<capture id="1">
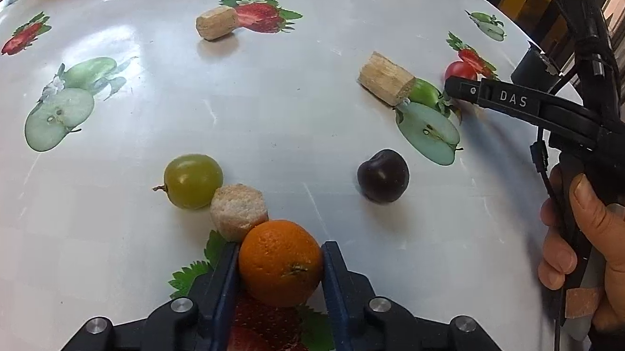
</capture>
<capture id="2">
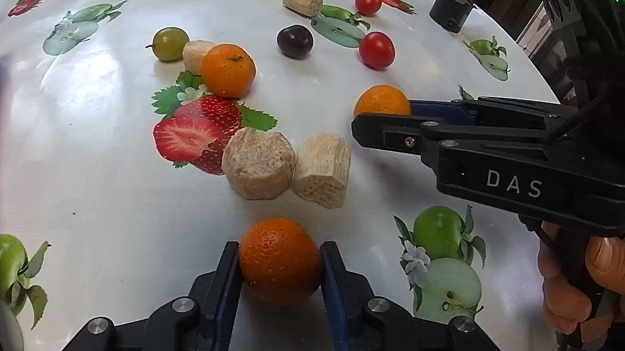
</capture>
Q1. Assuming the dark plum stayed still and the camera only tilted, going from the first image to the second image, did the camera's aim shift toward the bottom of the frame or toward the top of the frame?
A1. Toward the bottom of the frame

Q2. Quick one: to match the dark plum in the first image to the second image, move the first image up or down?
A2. Up

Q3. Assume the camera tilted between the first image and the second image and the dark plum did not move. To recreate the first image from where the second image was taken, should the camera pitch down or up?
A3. Up

